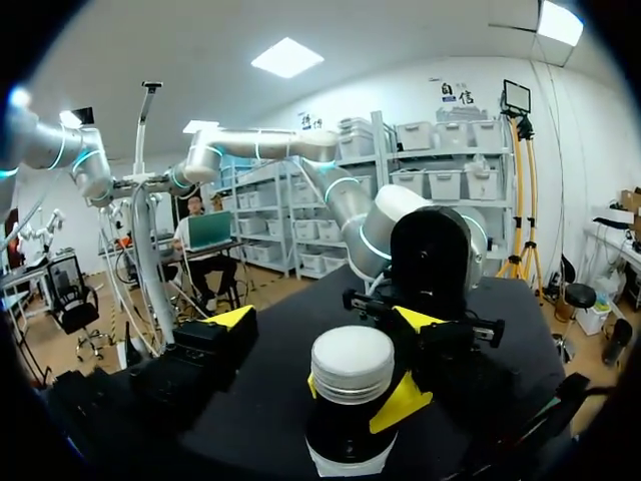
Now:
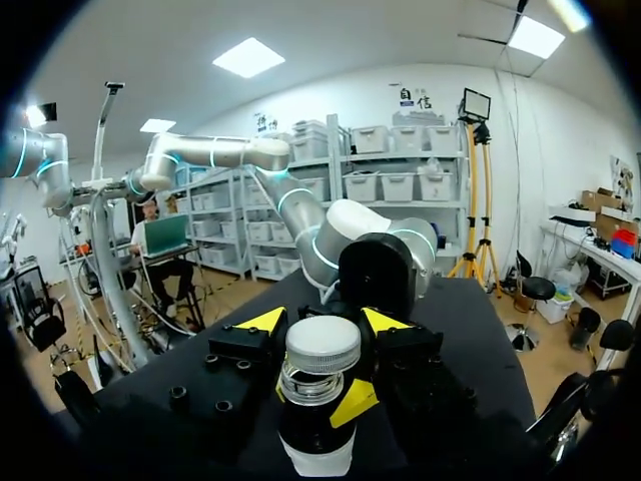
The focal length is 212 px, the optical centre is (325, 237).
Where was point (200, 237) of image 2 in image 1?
[246, 235]
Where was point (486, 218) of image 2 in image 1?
[532, 219]
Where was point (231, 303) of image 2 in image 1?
[273, 298]
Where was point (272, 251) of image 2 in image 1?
[318, 249]
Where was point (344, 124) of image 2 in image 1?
[388, 122]
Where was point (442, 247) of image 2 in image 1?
[489, 248]
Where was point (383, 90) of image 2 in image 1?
[424, 86]
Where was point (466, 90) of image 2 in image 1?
[505, 82]
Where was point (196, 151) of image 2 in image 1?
[241, 144]
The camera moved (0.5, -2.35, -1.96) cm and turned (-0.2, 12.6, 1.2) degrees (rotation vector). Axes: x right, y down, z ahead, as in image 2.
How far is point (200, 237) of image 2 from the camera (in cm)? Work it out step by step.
Same point in image 1: (246, 235)
Lens distortion: too large to triangulate
Estimated depth ≈ 285.5 cm
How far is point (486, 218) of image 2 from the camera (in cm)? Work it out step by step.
Same point in image 1: (532, 219)
Lens distortion: too large to triangulate
Estimated depth ≈ 145.5 cm
